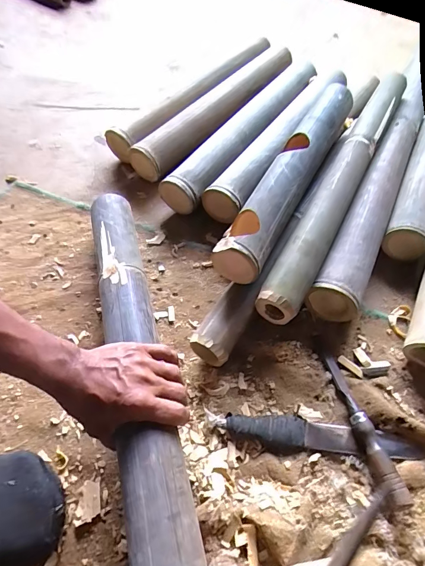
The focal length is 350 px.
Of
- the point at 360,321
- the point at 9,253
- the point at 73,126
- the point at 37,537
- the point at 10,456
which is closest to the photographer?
the point at 37,537

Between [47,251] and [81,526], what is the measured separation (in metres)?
0.431

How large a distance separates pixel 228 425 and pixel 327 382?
0.155 m

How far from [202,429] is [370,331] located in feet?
0.980

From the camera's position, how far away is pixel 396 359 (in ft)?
1.714

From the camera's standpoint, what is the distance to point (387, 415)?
0.465 metres

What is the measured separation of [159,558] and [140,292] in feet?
0.996

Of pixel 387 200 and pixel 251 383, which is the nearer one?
pixel 251 383

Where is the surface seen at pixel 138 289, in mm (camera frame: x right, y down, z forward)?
(-106, 9, 500)

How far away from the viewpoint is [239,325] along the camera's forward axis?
496mm

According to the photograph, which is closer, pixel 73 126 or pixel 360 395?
pixel 360 395

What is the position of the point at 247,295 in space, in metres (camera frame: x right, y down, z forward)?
(0.052, 0.018, 0.515)

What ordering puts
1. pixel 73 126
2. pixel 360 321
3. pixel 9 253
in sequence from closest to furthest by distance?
pixel 360 321 < pixel 9 253 < pixel 73 126

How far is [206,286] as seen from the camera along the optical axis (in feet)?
1.951

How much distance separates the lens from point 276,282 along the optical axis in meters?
0.489

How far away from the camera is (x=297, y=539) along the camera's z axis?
15.22 inches

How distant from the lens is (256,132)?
0.732m

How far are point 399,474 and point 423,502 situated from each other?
43mm

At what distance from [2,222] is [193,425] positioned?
1.699 feet

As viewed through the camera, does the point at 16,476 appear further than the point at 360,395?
No

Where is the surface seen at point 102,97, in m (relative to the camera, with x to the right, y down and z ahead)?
(-0.271, -0.456, 0.862)

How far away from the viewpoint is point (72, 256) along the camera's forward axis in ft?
2.054

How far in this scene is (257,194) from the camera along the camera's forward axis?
543 millimetres
